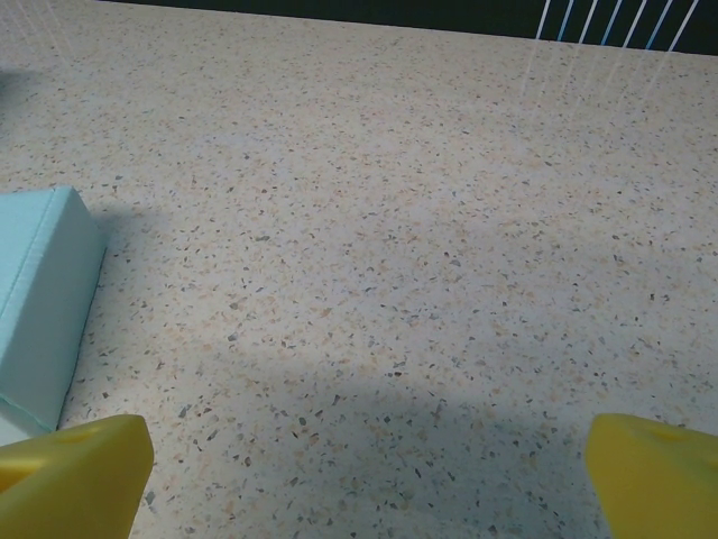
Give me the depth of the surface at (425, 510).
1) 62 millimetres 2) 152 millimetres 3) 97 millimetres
2
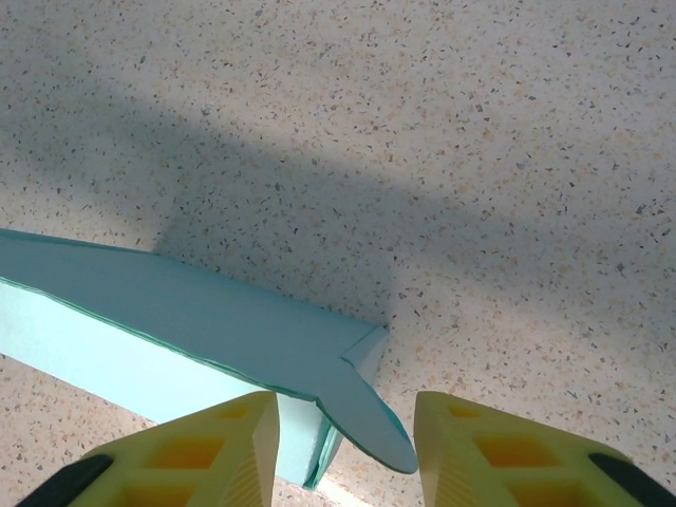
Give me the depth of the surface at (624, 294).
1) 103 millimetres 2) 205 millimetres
2
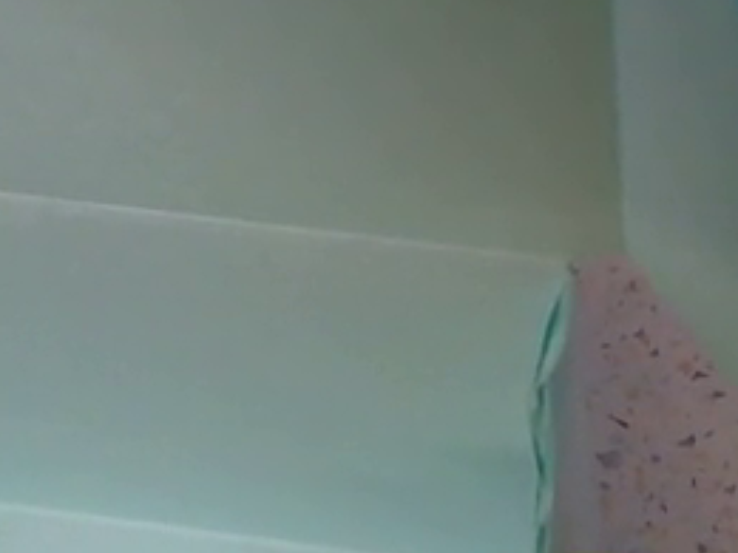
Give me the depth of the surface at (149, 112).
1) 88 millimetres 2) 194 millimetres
1
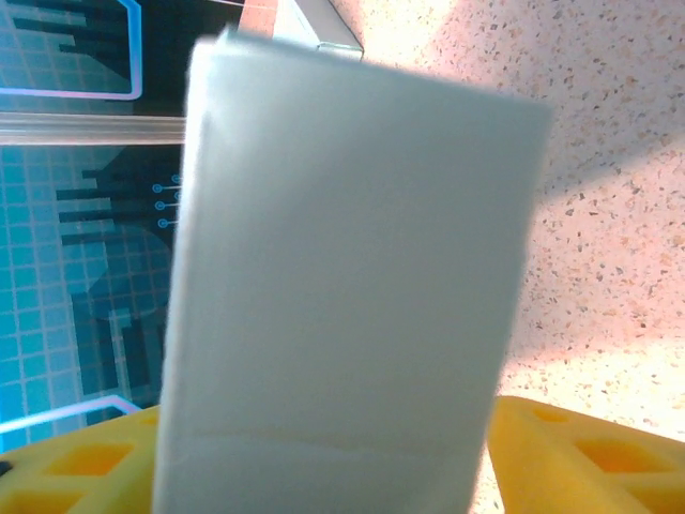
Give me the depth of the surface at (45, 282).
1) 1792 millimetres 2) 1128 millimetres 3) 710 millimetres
3
